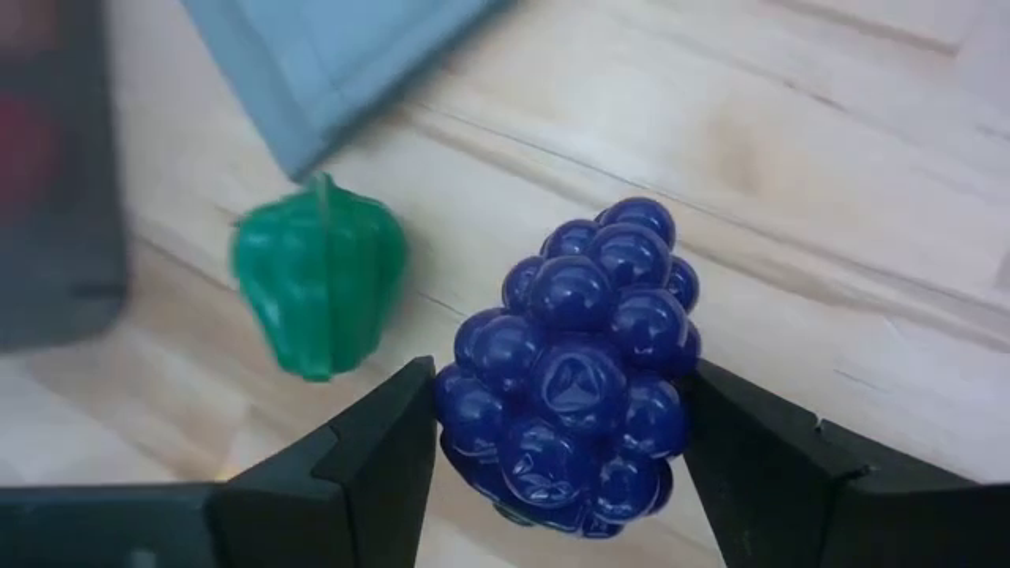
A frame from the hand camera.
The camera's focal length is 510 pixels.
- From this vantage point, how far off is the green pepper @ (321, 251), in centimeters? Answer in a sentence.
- The green pepper @ (321, 251) lies at roughly 13.1 centimeters from the camera.
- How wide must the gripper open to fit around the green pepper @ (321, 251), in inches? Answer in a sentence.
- The green pepper @ (321, 251) is approximately 1.8 inches in width.
